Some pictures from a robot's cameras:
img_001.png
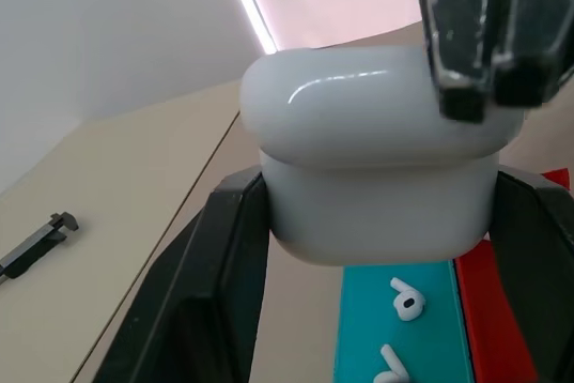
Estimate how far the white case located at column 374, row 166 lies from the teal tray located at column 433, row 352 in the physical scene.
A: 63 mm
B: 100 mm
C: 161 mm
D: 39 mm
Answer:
C
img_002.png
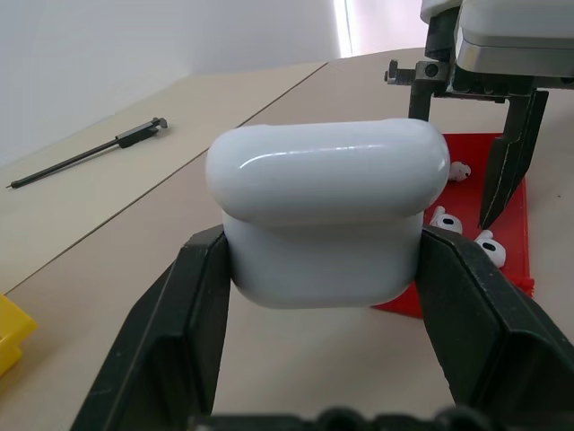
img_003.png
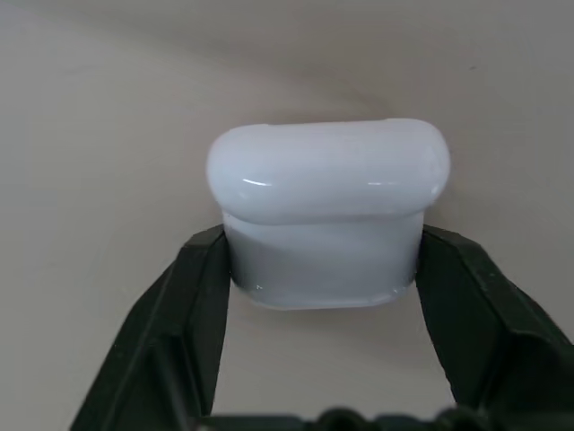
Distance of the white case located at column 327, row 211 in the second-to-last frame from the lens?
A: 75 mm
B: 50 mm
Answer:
A
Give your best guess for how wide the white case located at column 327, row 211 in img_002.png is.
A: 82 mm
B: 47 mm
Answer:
B
